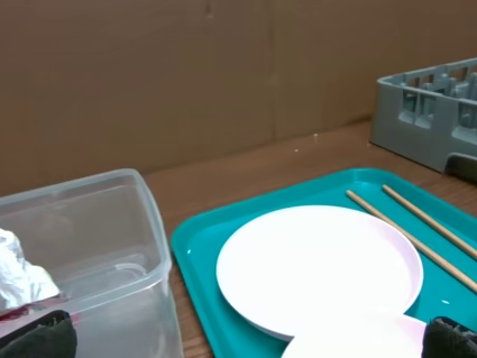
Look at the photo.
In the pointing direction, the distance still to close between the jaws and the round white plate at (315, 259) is 233 mm.
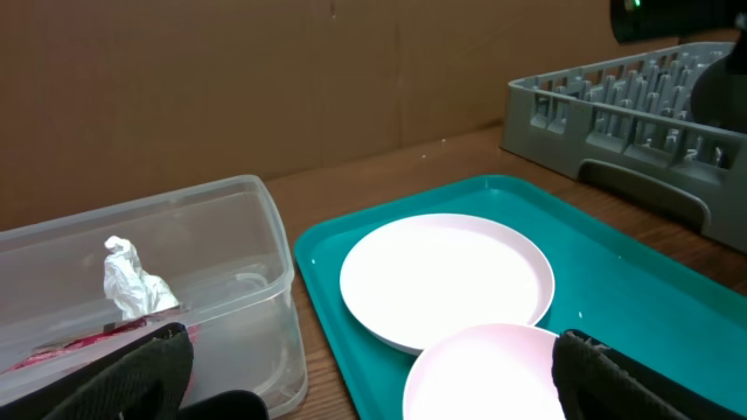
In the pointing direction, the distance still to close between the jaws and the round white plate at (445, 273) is 227 mm.
